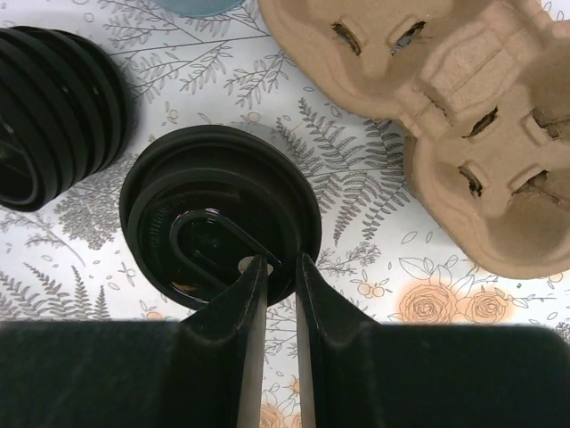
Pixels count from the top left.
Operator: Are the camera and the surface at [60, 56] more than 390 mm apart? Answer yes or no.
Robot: no
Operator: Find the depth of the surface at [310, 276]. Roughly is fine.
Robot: In camera coordinates, the surface at [310, 276] has a depth of 113 mm.
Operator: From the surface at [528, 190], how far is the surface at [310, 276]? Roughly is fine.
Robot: The distance from the surface at [528, 190] to the surface at [310, 276] is 161 mm.
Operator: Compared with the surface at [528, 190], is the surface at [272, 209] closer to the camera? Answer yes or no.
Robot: yes
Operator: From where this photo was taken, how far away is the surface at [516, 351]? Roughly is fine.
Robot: From where the picture was taken, the surface at [516, 351] is about 32 mm away.
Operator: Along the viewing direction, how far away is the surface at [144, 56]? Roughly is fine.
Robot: The camera's distance to the surface at [144, 56] comes out to 233 mm.
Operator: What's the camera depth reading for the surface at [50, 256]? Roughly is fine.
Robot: From the lens, the surface at [50, 256] is about 282 mm away.
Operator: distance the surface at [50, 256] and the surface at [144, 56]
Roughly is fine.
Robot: A straight line from the surface at [50, 256] to the surface at [144, 56] would be 177 mm long.
